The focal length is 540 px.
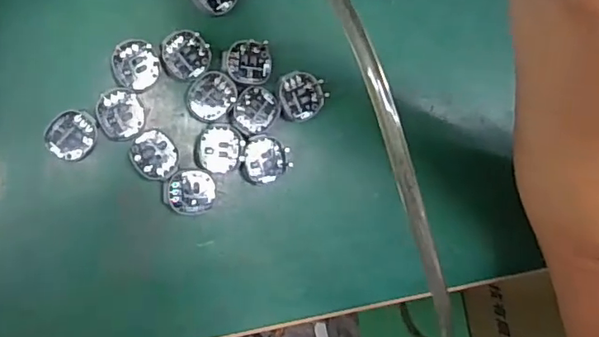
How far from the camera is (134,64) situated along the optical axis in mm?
284

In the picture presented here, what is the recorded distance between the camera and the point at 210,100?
29.8cm

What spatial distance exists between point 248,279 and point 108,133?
116mm

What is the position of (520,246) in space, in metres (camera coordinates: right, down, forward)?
(0.131, 0.046, 0.351)

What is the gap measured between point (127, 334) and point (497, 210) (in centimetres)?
23.4

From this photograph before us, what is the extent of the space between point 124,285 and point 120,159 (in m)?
0.07

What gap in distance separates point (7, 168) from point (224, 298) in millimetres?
140

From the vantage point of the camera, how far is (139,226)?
0.29 metres

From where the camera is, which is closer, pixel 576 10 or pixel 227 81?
pixel 576 10

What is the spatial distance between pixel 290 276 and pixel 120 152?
12.1cm

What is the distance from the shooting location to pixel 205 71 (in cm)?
29.6

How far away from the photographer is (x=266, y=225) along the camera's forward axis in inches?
12.45

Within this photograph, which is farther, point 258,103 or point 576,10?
point 258,103

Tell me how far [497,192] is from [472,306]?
3.088ft

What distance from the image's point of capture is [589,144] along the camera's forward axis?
0.23 metres

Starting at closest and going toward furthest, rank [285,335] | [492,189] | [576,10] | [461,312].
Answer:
1. [576,10]
2. [492,189]
3. [285,335]
4. [461,312]

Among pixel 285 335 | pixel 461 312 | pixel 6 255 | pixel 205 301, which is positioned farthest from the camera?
pixel 461 312

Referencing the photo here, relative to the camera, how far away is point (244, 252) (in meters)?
0.31

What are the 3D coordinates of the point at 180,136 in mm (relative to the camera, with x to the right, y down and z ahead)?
(-67, -18, 293)

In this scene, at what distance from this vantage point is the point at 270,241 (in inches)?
12.50

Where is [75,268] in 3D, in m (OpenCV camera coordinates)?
(-0.123, 0.055, 0.286)

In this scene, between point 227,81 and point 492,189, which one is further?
point 492,189

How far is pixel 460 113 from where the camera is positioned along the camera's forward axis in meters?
0.35
